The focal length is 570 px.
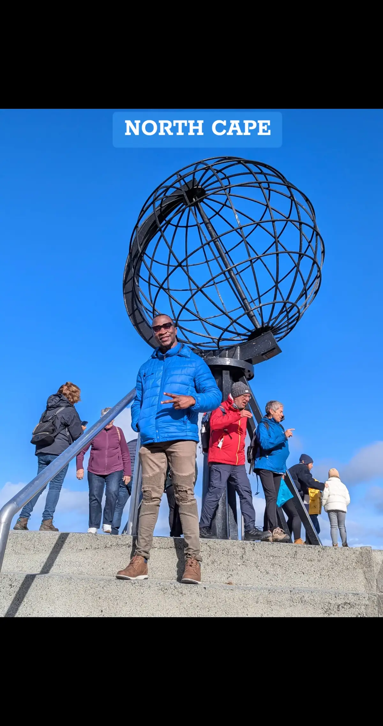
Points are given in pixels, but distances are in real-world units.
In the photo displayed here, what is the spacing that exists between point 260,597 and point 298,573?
0.61 metres

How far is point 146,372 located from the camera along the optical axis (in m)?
3.90

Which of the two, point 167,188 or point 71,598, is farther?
point 167,188

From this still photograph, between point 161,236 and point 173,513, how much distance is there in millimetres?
2750

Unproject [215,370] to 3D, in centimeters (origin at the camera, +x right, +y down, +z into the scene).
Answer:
(23, 8, 564)

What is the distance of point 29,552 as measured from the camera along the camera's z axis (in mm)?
3557

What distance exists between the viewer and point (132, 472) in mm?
6348

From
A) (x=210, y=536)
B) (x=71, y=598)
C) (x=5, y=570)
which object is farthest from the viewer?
(x=210, y=536)

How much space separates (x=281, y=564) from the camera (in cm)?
356

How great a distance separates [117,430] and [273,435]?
1900 mm

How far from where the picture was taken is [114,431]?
6.19 m

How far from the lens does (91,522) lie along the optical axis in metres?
5.93

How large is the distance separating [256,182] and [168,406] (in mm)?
2885

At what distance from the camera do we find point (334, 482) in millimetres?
7820

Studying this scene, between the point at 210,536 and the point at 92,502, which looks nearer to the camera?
the point at 210,536

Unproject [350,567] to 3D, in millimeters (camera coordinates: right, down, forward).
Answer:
(994, 1282, 3568)

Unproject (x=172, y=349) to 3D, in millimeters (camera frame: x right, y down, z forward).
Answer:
(-125, -89, 3832)

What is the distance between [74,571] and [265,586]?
116 centimetres

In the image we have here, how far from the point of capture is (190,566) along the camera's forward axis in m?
3.25

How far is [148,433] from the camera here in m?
3.61

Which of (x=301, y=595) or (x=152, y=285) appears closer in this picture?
(x=301, y=595)

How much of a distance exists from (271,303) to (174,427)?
8.05 ft

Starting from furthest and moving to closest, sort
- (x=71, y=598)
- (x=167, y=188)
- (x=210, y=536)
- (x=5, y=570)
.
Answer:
(x=167, y=188) > (x=210, y=536) > (x=5, y=570) > (x=71, y=598)
